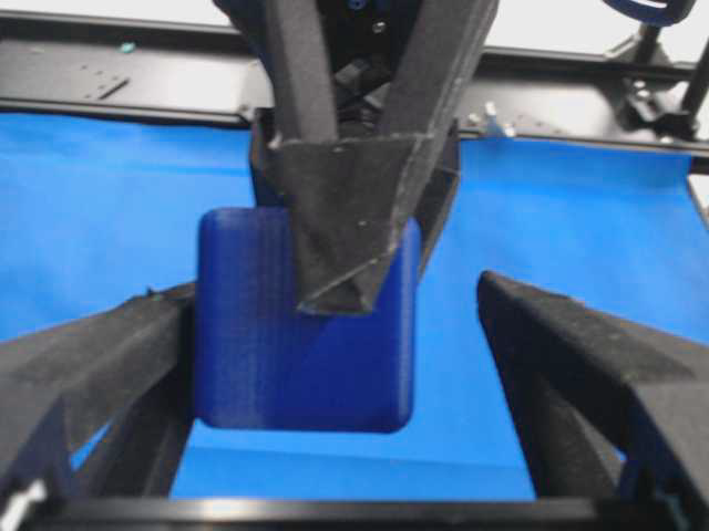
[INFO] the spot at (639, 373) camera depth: 9.5 centimeters.
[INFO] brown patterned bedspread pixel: Not visible.
